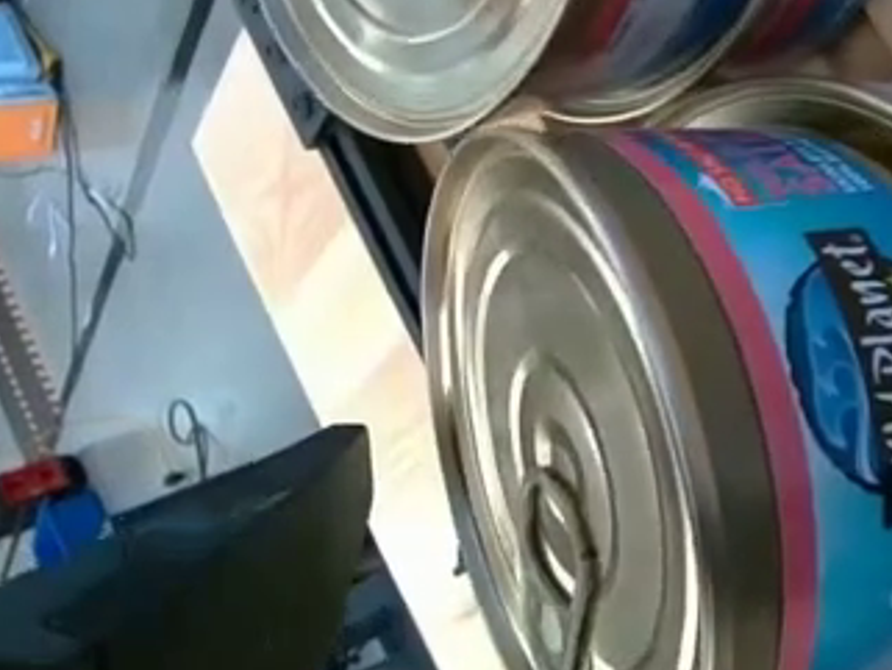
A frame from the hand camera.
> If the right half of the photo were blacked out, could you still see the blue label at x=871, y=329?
No.
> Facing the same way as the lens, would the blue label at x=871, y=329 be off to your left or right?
Right.
